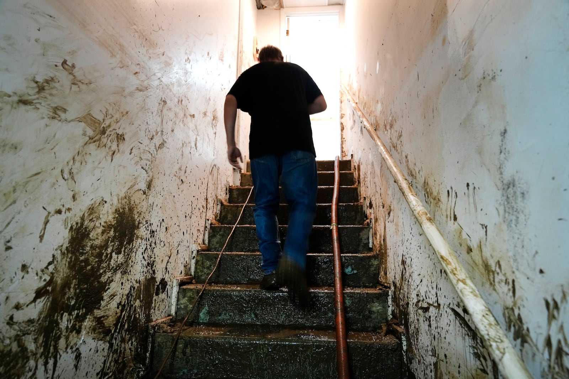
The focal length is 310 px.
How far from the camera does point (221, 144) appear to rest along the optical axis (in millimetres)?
2764

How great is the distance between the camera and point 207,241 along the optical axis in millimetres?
2230

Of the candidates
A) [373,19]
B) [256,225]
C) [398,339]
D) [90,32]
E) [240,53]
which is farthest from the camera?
[240,53]

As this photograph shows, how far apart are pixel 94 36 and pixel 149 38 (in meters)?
0.44

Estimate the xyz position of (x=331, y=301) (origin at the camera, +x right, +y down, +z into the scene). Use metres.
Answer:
(0.24, 0.57, 1.58)

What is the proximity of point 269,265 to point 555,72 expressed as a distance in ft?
4.48

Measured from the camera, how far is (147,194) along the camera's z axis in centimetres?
144

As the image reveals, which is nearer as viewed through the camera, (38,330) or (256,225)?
(38,330)

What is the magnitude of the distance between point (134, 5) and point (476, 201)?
4.94 ft

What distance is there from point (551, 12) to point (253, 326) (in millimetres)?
1575

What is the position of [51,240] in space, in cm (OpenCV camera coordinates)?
(-69, 15, 91)

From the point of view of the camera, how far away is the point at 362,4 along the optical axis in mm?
2791

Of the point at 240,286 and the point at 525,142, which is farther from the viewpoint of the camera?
the point at 240,286

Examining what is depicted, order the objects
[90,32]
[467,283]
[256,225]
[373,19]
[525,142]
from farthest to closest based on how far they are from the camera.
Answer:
1. [373,19]
2. [256,225]
3. [90,32]
4. [467,283]
5. [525,142]

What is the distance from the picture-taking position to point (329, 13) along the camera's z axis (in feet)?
16.7

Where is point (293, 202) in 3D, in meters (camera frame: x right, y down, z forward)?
(0.05, 0.07, 1.64)

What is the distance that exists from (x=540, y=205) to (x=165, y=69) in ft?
5.53

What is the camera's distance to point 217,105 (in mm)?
2656

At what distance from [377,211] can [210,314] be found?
3.83 ft

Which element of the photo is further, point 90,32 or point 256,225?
point 256,225

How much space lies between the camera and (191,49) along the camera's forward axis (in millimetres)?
2018

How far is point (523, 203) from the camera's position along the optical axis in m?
0.62

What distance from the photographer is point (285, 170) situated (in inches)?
65.4
